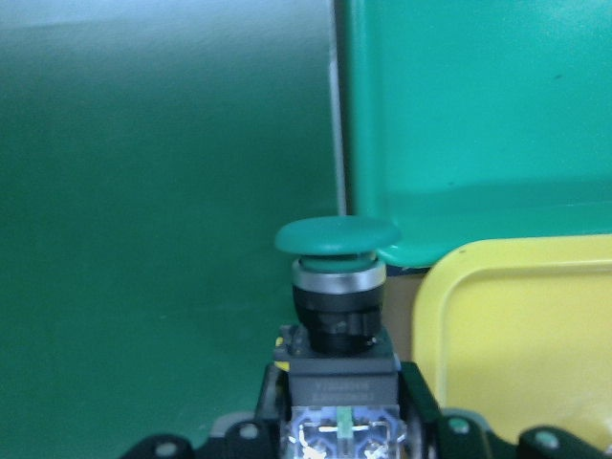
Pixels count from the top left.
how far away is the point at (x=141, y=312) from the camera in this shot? ~0.165 m.
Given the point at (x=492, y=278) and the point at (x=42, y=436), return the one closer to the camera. The point at (x=42, y=436).
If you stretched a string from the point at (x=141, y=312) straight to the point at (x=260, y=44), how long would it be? ~0.106 m.
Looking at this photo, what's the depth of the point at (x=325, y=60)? ~0.156 m.
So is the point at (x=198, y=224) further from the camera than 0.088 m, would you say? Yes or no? Yes.
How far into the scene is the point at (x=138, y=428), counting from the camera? ~0.174 m.
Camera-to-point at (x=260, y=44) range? ~0.155 m.
